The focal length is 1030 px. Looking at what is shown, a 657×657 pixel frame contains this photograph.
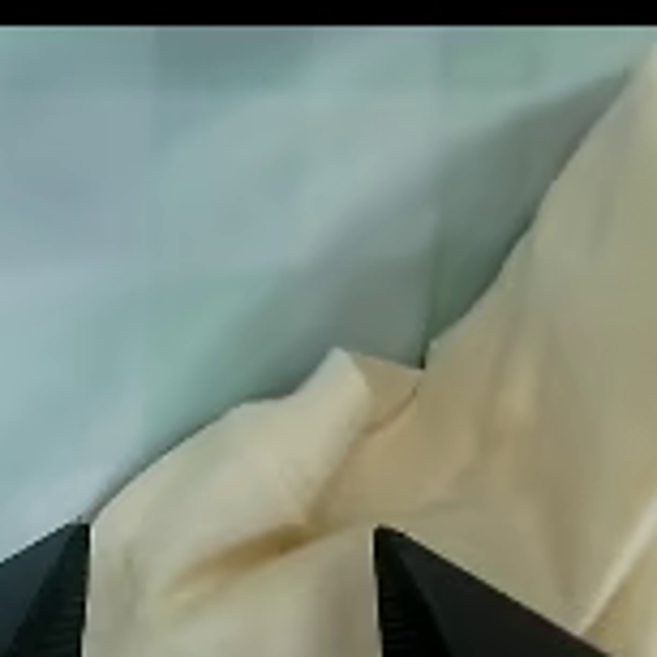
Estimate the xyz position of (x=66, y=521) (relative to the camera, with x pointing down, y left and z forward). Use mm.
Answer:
(41, 56, 216)

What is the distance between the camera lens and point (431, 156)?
0.261m

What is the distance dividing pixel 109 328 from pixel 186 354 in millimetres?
21

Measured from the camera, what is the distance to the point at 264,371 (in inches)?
9.57

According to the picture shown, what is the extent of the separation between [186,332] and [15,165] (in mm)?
54

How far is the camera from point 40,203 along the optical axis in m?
0.196

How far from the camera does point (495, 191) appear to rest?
0.280 m

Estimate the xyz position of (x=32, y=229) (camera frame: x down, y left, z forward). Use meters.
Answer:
(-0.019, 0.057, 0.196)

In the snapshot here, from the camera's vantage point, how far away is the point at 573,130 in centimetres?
29.3

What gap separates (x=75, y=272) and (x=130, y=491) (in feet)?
0.170

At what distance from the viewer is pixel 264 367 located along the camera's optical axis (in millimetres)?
243

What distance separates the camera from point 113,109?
20.2 centimetres

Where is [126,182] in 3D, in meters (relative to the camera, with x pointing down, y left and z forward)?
(-0.029, 0.040, 0.207)

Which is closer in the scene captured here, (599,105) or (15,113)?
(15,113)

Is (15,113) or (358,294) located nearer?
(15,113)

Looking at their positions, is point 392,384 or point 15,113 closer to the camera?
point 15,113

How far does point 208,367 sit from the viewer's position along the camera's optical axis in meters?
0.232

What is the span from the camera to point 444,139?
262 mm

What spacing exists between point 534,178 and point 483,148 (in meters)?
0.024

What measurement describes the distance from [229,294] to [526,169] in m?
0.099

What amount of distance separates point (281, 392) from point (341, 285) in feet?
0.098
